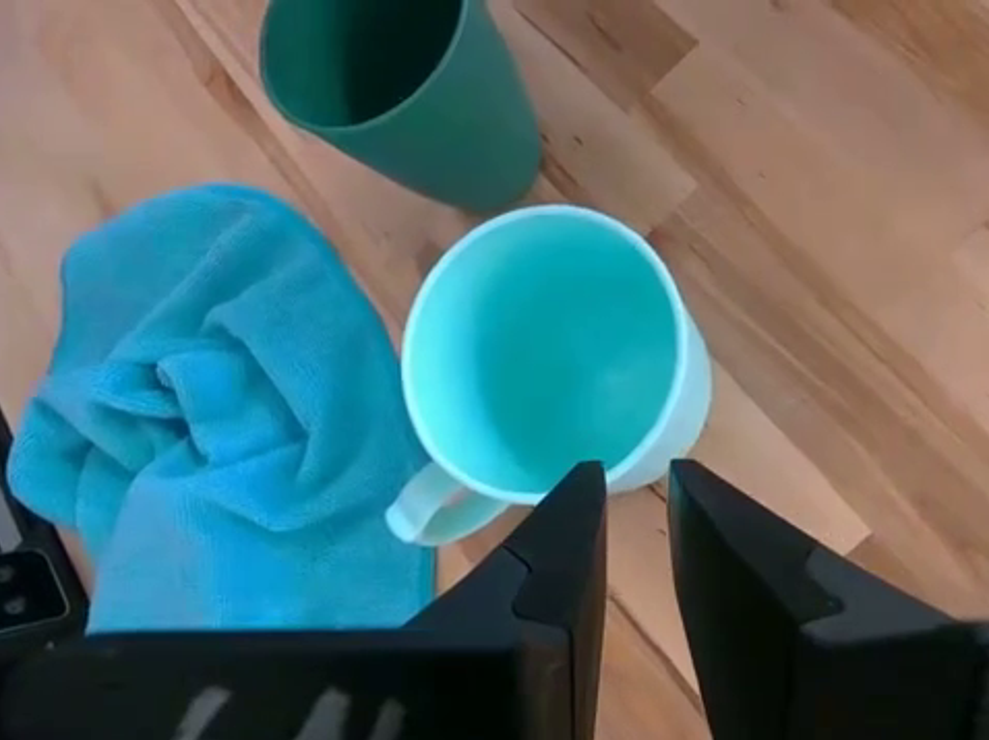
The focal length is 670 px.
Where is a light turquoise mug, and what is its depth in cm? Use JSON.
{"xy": [555, 358], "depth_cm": 27.6}
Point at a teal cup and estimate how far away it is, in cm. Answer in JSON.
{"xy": [390, 73], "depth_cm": 27.3}
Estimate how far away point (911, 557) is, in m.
0.237
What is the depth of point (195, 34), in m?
0.388
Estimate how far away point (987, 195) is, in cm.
24.8
